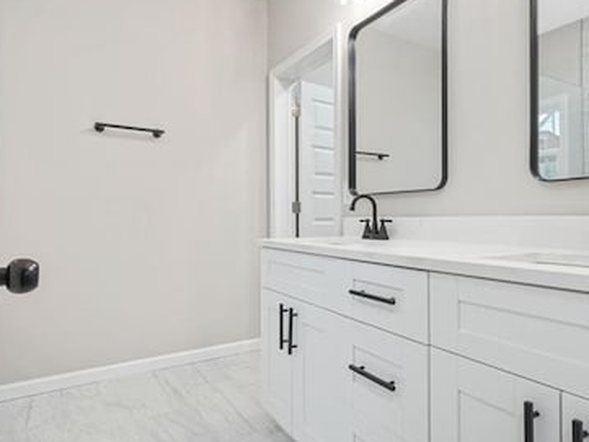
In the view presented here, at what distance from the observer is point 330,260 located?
1.41m

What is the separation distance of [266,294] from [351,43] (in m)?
1.35

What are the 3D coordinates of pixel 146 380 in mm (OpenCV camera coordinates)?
(-838, 908, 2434)

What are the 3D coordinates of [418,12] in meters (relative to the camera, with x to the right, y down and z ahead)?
(0.53, -0.88, 1.79)

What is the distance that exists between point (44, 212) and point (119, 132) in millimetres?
594

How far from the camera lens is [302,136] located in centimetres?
304

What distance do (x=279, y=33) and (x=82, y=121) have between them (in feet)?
4.50

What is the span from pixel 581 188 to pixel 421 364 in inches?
28.3

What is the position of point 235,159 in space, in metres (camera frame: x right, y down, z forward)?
(-0.39, -0.42, 2.91)

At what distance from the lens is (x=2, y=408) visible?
2.10 m

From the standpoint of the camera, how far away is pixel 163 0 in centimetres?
263

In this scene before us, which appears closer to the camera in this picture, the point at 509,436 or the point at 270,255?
the point at 509,436

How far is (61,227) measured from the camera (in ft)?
7.68

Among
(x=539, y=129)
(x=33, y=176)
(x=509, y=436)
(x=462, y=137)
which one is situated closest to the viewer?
(x=509, y=436)

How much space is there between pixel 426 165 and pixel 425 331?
894mm

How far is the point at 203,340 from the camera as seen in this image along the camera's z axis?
2.77 m

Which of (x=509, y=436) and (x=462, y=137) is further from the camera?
(x=462, y=137)

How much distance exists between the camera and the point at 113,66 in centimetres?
246

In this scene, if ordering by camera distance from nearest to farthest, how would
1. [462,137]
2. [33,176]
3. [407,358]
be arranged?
1. [407,358]
2. [462,137]
3. [33,176]

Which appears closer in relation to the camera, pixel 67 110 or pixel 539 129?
pixel 539 129

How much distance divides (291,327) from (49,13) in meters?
2.10

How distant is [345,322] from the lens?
4.36ft

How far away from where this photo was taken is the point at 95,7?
243 centimetres
